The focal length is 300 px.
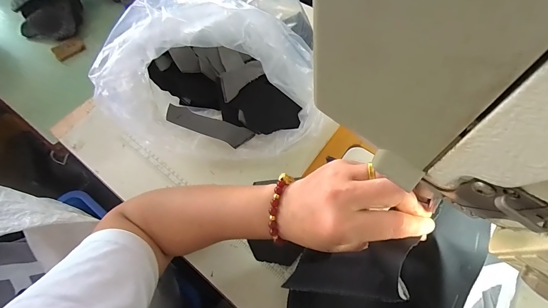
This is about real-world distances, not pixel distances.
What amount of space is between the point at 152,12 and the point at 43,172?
64.5 centimetres

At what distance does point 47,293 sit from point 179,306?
352mm

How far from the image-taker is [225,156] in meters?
0.452

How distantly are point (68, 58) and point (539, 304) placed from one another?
0.935 m

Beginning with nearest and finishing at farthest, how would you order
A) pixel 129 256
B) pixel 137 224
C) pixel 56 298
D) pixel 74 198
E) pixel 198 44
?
pixel 56 298 → pixel 129 256 → pixel 137 224 → pixel 198 44 → pixel 74 198

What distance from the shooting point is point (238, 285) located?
400mm

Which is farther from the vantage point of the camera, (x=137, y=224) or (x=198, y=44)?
(x=198, y=44)

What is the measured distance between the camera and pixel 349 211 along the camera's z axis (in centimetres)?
21.7

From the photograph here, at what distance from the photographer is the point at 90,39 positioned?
714 mm

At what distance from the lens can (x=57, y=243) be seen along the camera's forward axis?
0.392 metres

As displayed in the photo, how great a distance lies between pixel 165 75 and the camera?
0.487m

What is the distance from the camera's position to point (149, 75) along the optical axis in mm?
478

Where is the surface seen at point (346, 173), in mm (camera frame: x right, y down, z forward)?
(56, 15, 232)

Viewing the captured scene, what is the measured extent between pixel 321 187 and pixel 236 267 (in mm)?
233

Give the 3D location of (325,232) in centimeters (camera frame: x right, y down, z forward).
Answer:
(3.8, 5.8, 22.3)

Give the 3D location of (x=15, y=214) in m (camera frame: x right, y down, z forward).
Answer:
(-0.317, 0.074, 0.367)

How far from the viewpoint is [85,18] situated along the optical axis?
721 mm

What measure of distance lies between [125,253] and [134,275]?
2.4 cm

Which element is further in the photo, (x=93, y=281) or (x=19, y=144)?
(x=19, y=144)

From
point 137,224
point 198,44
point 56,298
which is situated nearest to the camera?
point 56,298

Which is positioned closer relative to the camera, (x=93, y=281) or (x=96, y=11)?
(x=93, y=281)

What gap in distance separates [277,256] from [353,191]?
0.750 feet

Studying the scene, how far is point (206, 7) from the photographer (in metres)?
0.365
